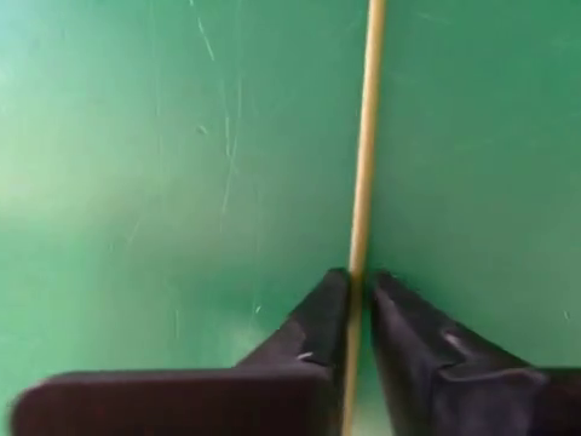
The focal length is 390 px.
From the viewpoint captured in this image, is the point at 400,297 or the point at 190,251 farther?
the point at 190,251

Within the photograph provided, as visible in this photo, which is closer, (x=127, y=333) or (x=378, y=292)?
(x=378, y=292)

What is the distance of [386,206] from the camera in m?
0.104

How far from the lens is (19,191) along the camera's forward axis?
0.410 ft

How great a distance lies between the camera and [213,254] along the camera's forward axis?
0.372 ft

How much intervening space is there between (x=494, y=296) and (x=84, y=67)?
13.2 cm

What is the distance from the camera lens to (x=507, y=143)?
9.9cm

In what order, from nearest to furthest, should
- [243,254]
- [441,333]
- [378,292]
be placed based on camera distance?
[441,333] < [378,292] < [243,254]

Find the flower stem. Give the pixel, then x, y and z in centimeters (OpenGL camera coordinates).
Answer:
(362, 145), at (2.0, 1.9, -10.5)

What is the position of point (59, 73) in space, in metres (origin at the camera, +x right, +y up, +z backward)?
(-0.067, 0.043, -0.121)

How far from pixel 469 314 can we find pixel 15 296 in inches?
5.23

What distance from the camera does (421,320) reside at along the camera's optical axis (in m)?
0.072

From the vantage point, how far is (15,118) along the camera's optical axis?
124 mm

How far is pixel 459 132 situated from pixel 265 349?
0.249 ft

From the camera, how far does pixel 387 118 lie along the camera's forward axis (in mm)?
105

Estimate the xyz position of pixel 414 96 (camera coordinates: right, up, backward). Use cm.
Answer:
(3.4, 3.3, -10.4)

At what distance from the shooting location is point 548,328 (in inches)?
3.74
